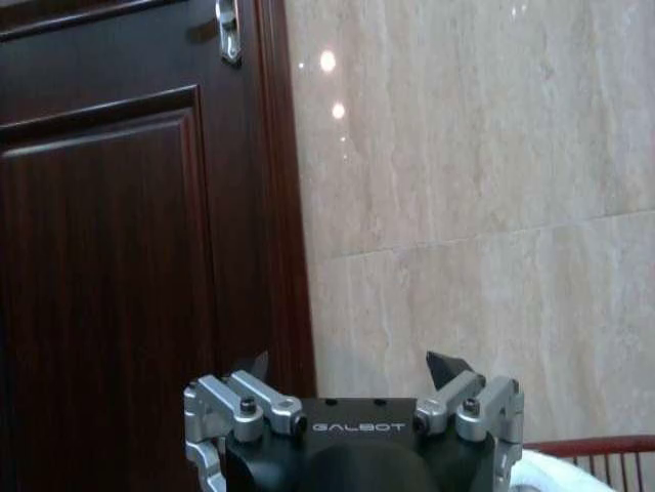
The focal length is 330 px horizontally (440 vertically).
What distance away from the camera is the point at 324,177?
0.49 meters

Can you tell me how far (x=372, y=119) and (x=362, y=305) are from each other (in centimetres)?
20.3

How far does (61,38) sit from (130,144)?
20.8 centimetres

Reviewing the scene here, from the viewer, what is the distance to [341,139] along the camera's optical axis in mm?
485

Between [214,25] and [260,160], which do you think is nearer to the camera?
[260,160]

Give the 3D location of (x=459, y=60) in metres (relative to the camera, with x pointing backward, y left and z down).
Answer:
(-0.469, -0.180, -0.204)

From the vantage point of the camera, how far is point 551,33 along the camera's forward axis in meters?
0.46

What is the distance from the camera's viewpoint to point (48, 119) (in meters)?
0.63

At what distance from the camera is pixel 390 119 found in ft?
1.57

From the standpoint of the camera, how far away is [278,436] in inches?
5.10

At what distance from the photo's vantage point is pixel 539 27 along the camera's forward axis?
0.46m

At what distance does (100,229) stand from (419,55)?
2.008 feet

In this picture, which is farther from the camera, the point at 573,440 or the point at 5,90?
the point at 5,90

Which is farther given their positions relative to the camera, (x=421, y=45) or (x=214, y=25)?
(x=214, y=25)

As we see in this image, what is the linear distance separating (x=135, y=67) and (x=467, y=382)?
704mm

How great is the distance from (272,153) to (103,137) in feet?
1.24

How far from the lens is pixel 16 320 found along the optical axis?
0.64 meters

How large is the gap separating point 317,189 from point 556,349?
1.215 ft

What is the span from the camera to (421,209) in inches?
18.66

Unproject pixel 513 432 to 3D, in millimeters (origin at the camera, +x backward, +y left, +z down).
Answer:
(-157, -86, 64)

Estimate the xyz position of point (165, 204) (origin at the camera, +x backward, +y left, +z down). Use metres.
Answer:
(-0.612, 0.309, -0.067)
